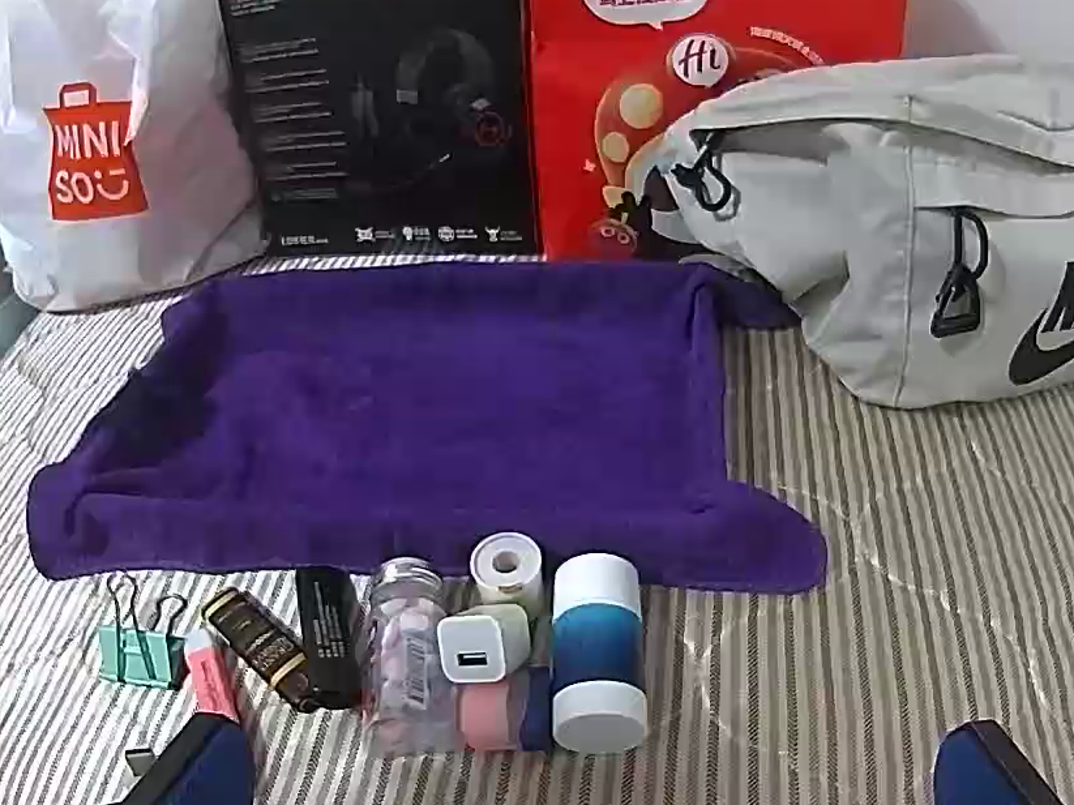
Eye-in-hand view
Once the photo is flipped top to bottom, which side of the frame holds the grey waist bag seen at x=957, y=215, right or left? right
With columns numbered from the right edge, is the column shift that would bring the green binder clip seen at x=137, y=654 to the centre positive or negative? negative
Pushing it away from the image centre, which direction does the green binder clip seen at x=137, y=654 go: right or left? left
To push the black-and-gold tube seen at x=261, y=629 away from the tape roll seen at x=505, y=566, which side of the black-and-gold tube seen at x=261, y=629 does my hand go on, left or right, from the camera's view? right
